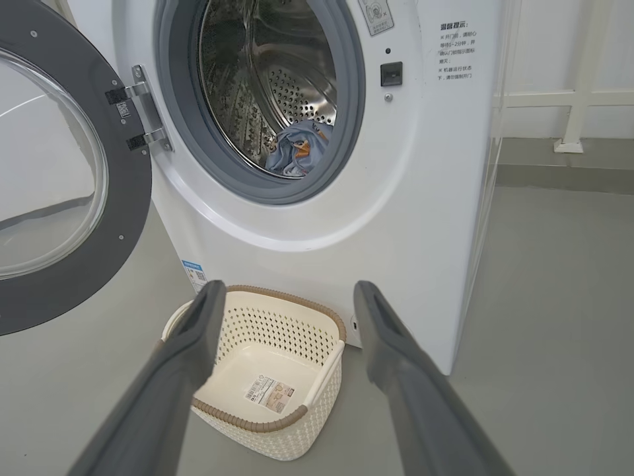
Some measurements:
In camera coordinates, the cream metal railing seen at x=576, y=100 has a depth of 36 inches.
The nearer to the camera, of the clothes seen at x=297, y=149 and the washing machine seen at x=405, y=198, is the washing machine.
Between the point at x=165, y=47 and the point at x=570, y=379, the one that lies farther from the camera is the point at x=570, y=379.
From the camera's viewpoint, the closer of the point at x=514, y=375 and the point at x=21, y=206 is the point at x=21, y=206.
